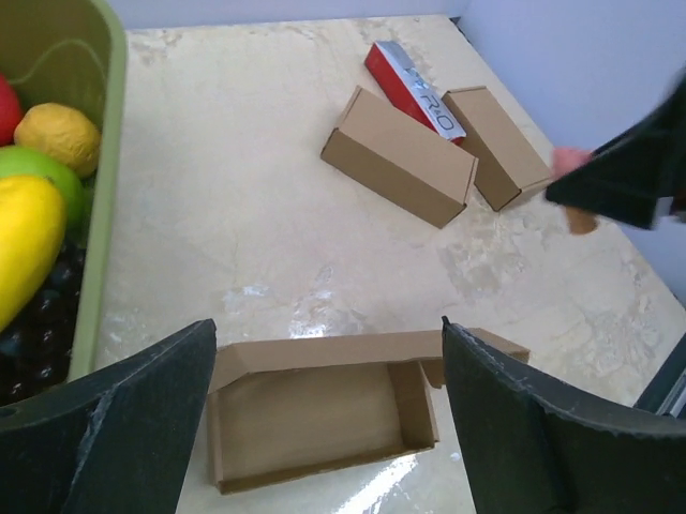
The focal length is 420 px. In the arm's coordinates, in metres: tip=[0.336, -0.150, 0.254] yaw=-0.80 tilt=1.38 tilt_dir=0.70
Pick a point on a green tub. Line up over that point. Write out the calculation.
Green tub: at (62, 47)
Spot straight below the gripper: (284, 374)
Offset right in the image ~ -0.175 m
Offset up in the image ~ 0.238 m
Image right, in the arm's axes = (cos(yaw), sin(yaw)) = (cos(-0.80), sin(-0.80)) = (0.697, -0.717)
Image up, in the arm's axes = (-sin(yaw), cos(yaw)) = (0.717, 0.697)
Move = offset right * image right + offset up * image up = -0.175 * (0.697, -0.717) + 0.238 * (0.717, 0.697) = (0.049, 0.291) m
New position = tip + move = (0.336, -0.150) + (0.049, 0.291) = (0.385, 0.141) m
Length of the move = sqrt(0.049**2 + 0.291**2) = 0.295 m
Already lined up (within 0.02 m)? 0.295 >= 0.02, so no
